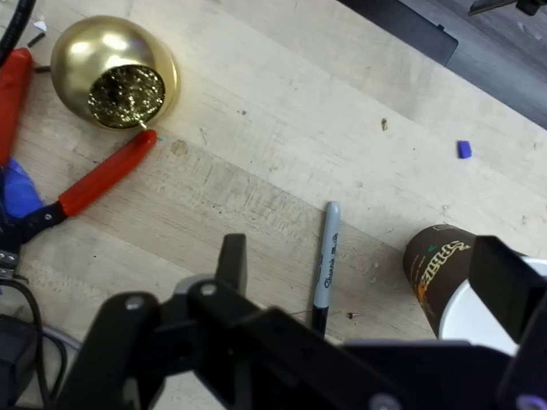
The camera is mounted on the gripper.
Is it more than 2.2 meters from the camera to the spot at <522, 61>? no
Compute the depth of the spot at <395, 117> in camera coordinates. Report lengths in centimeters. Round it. 32 centimeters
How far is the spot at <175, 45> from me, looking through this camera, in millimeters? 299 millimeters
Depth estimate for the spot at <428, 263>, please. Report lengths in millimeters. 291 millimeters
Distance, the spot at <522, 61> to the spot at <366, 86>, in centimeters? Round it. 119 centimeters
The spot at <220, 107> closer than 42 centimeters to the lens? yes
